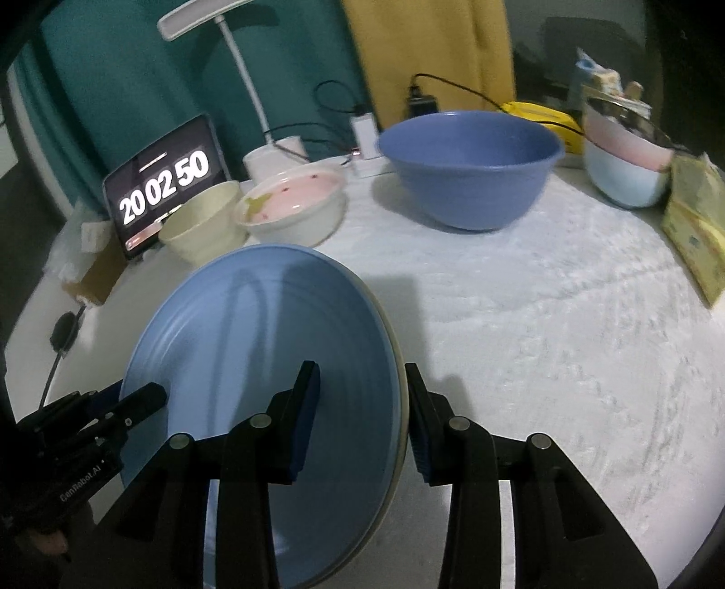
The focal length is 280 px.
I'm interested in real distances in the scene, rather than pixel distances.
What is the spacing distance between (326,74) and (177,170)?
11.28 inches

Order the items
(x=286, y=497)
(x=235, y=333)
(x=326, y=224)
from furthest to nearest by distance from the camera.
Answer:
(x=326, y=224)
(x=235, y=333)
(x=286, y=497)

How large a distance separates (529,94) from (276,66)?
588mm

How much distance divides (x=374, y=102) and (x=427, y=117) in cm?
14.3

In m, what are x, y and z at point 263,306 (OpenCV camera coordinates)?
(-0.059, 0.006, 0.167)

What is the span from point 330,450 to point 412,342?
0.09 m

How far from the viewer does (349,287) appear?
12.9 cm

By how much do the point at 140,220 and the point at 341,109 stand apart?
388 mm

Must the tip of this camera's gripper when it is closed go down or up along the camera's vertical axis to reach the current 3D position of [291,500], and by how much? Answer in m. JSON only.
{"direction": "down", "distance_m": 0.059}

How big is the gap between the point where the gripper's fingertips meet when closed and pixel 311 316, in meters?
0.04

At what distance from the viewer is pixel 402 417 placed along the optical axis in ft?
0.28

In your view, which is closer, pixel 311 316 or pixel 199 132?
pixel 311 316

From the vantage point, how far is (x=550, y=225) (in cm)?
21.5

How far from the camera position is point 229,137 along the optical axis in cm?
38.3

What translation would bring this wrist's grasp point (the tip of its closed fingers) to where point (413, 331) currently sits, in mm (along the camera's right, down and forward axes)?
(36, -13, 57)

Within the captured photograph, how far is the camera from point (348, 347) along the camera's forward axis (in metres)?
0.13

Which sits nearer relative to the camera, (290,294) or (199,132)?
(290,294)

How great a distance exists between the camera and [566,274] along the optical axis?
17.7cm

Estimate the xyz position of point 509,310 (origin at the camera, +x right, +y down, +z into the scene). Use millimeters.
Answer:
(105, 10, 174)

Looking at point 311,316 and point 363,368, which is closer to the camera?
point 363,368

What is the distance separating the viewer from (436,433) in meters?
0.07

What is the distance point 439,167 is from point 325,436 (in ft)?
0.55

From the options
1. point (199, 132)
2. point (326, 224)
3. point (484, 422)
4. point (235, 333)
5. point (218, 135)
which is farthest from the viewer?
point (218, 135)

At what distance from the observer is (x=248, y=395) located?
14.5 cm

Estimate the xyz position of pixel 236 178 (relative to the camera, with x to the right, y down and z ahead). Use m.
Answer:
(-0.227, -0.217, 0.450)

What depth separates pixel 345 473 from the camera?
0.10m

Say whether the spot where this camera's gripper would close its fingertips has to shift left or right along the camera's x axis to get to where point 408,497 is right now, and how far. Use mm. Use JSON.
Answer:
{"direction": "right", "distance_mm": 25}
